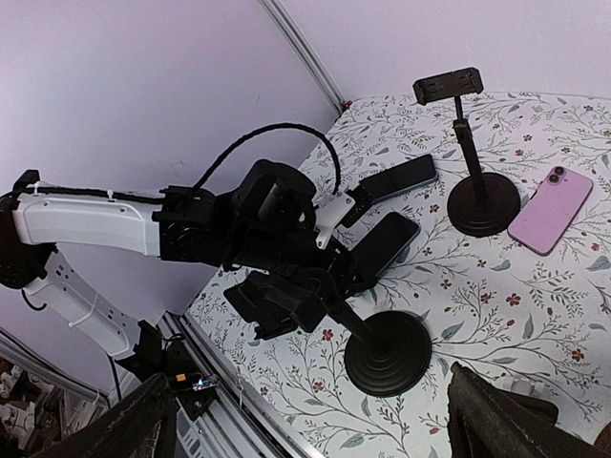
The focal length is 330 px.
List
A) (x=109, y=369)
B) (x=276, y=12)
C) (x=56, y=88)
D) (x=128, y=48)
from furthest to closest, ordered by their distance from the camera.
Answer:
(x=276, y=12)
(x=109, y=369)
(x=128, y=48)
(x=56, y=88)

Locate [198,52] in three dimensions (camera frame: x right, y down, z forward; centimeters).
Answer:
(-24.6, -39.4, 63.8)

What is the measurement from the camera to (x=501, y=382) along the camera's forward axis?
0.28m

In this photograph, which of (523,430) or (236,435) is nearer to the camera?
(523,430)

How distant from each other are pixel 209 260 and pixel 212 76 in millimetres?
522

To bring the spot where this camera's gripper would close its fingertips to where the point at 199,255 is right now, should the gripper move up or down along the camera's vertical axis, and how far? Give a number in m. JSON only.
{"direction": "up", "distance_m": 0.022}

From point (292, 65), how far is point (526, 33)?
57.9 centimetres

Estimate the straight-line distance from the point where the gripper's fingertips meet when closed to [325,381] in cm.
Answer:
34.2

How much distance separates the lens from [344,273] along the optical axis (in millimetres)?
394

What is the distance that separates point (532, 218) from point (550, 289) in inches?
4.11

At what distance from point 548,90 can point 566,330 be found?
0.46 meters

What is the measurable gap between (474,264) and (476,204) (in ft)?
0.29

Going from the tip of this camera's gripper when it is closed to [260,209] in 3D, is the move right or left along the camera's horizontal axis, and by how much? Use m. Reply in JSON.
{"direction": "left", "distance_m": 0.049}

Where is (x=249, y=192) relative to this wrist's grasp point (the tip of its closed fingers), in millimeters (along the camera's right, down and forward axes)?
(-58, -87, 227)

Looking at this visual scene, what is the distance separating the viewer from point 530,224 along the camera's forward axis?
0.36m

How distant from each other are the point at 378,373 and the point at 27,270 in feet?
1.46

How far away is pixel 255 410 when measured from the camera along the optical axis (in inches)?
16.60

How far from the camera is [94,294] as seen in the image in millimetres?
396

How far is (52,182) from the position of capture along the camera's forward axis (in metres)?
0.51

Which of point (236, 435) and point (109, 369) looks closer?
point (236, 435)

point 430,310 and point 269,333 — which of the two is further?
point 269,333

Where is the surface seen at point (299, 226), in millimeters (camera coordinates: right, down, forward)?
(-9, 0, 400)

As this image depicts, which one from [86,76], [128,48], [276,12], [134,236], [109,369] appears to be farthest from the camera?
[276,12]

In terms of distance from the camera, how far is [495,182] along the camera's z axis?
419 mm

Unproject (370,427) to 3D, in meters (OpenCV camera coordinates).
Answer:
(0.075, 0.234, 0.324)

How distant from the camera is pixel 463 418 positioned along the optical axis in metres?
0.08

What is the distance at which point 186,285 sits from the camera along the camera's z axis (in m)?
0.75
